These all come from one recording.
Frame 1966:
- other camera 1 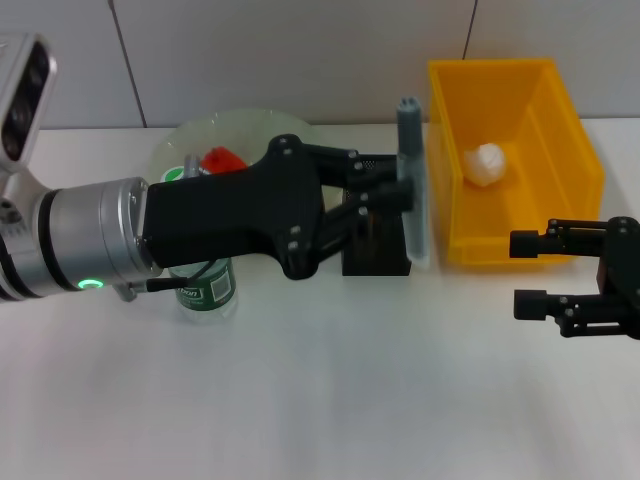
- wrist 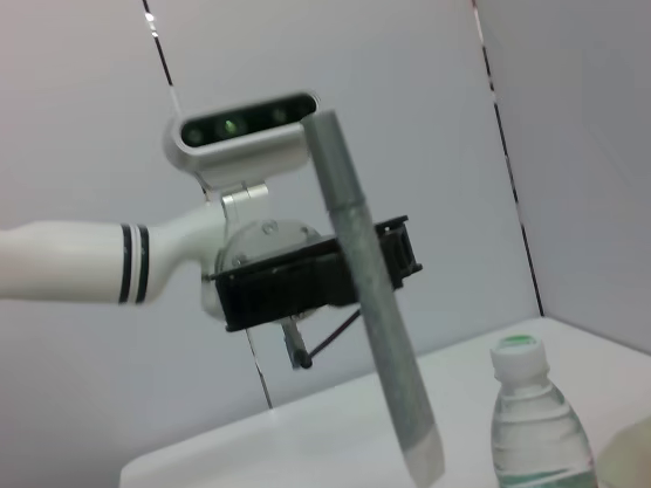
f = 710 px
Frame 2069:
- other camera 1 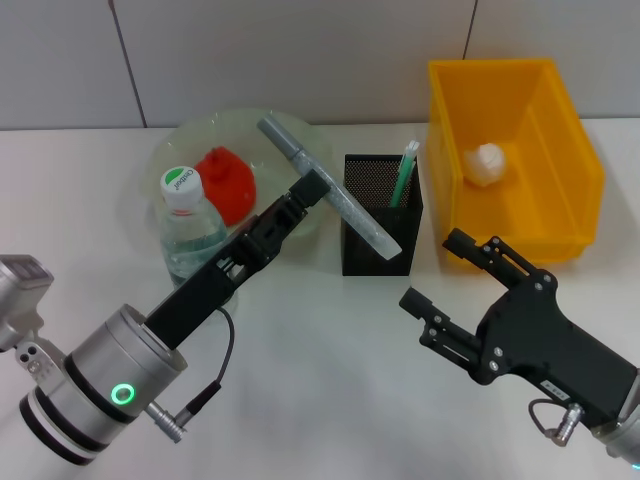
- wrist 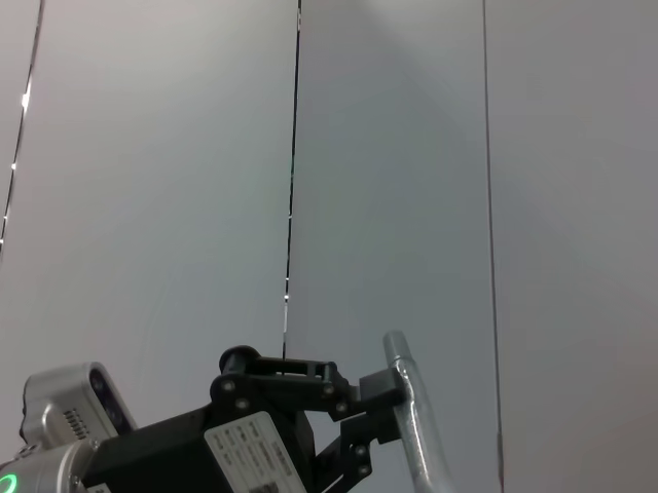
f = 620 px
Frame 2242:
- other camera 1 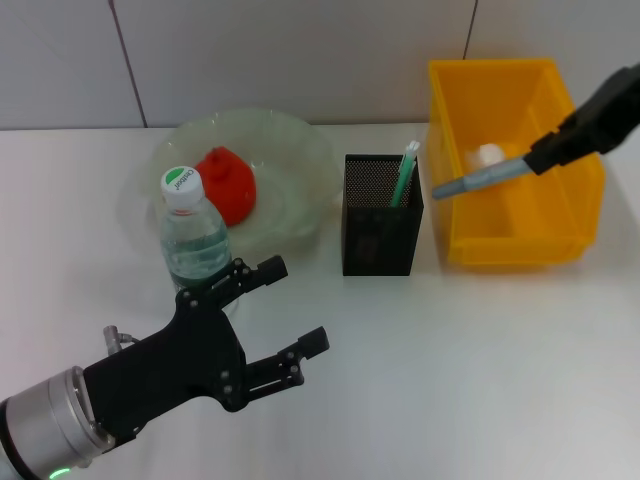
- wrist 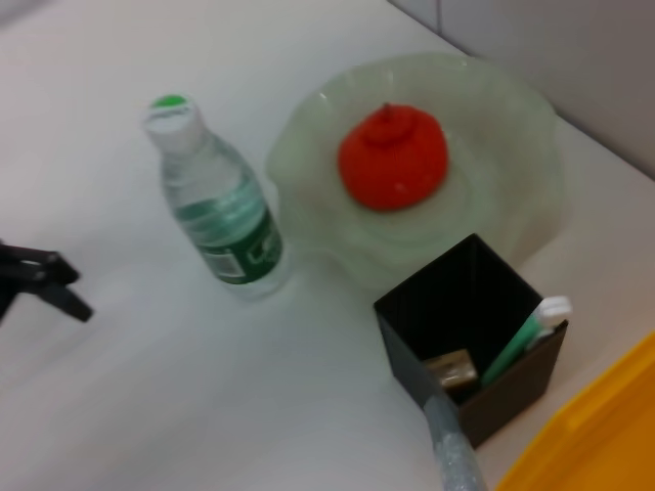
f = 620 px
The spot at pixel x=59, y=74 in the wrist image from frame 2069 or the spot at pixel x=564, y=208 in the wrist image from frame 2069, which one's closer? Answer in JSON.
{"result": "spot at pixel x=564, y=208 in the wrist image from frame 2069"}

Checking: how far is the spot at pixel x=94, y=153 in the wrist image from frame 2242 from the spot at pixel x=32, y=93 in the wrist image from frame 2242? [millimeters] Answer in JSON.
{"result_mm": 139}

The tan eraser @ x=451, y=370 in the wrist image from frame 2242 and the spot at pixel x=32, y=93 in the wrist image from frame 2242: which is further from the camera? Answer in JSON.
{"result": "spot at pixel x=32, y=93 in the wrist image from frame 2242"}

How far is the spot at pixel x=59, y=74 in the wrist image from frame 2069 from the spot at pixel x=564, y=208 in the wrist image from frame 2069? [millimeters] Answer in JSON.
{"result_mm": 668}

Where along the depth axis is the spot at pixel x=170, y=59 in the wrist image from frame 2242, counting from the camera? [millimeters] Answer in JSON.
{"result_mm": 663}

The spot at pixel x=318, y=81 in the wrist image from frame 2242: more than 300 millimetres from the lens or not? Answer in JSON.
{"result": true}

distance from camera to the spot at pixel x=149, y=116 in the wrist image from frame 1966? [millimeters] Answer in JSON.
{"result_mm": 872}

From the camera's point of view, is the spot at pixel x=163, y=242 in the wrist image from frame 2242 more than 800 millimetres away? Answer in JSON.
{"result": false}

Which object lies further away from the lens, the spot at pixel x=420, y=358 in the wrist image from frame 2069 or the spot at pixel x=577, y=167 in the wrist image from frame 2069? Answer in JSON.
{"result": "spot at pixel x=420, y=358 in the wrist image from frame 2069"}

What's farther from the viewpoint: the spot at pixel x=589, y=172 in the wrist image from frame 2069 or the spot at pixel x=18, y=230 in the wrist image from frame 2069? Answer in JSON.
{"result": "spot at pixel x=18, y=230 in the wrist image from frame 2069"}

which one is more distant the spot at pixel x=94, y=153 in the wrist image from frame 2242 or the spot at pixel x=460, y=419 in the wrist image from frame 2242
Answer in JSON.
{"result": "spot at pixel x=94, y=153 in the wrist image from frame 2242"}

